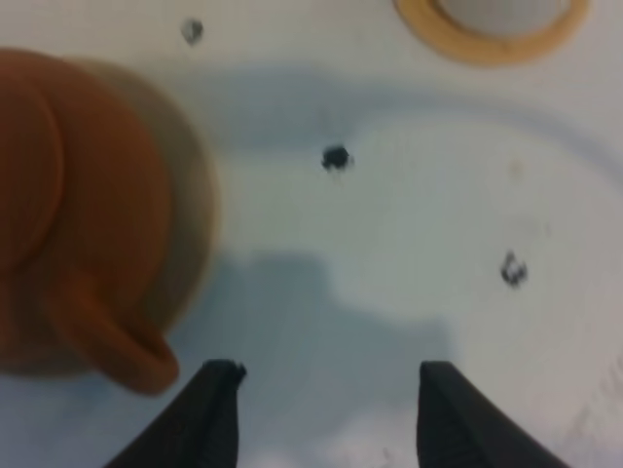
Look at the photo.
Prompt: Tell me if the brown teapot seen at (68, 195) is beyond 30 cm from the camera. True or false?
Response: False.

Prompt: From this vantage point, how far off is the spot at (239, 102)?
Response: 21.5 cm.

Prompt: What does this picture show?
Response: Two dark gripper fingers reach over a pale surface with a rounded brown vessel on a beige round base at the left, a tan ring-shaped item at the top, and a few small dark spots.

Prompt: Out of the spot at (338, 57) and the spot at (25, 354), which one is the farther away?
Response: The spot at (338, 57).

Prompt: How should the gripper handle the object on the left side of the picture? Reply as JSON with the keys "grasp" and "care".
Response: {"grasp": "close the fingers around the part that sticks out", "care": "grip gently and keep it level in case it is fragile or holds liquid"}

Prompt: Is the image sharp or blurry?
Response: The image is rather blurry, with soft edges on most things.

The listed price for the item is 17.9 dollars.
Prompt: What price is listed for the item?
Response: 17.9 dollars

